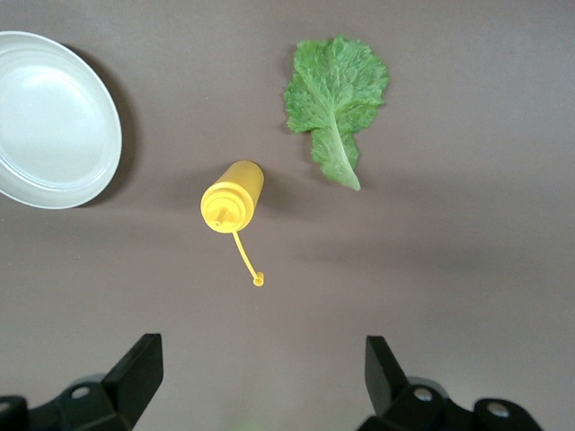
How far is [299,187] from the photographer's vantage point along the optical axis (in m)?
0.446

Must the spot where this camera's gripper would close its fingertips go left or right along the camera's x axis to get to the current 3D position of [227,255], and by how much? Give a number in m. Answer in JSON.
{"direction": "left", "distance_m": 0.074}

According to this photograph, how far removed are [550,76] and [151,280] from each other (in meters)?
0.567

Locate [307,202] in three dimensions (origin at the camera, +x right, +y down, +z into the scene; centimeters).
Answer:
(2.3, -1.9, 45.3)

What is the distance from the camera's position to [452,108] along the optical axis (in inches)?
16.24

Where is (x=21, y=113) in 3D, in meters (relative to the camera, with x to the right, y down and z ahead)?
(-0.323, -0.124, 0.413)

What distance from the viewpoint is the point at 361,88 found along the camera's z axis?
39.2 cm

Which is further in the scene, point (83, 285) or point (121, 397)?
point (83, 285)

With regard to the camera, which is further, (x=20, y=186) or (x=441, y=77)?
(x=20, y=186)

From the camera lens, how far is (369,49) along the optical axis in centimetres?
39.0

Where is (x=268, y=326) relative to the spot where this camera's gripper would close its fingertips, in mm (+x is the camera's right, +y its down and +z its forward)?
(-21, 102, 350)

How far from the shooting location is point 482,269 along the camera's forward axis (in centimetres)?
47.9

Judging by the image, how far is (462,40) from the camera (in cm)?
39.0

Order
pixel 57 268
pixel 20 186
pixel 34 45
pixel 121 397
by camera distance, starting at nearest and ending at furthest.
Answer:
pixel 121 397
pixel 34 45
pixel 20 186
pixel 57 268

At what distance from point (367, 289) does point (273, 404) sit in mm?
254

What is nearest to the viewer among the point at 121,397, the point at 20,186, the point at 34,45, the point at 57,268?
the point at 121,397

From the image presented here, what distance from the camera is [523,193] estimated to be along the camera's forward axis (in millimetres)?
444

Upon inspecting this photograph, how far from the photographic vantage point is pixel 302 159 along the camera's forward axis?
1.427 feet

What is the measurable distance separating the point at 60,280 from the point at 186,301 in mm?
182

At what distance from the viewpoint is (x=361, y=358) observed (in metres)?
0.530

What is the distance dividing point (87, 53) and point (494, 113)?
48.4cm

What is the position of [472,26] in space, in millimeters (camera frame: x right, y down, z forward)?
(204, -213, 385)

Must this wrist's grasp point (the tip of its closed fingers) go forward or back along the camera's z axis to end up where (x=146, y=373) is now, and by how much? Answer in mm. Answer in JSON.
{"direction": "back", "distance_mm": 30}

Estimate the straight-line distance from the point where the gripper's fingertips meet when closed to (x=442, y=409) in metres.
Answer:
0.085

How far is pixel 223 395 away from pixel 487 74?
0.587 metres

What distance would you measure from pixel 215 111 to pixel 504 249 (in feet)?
1.382

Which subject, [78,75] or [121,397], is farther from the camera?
[78,75]
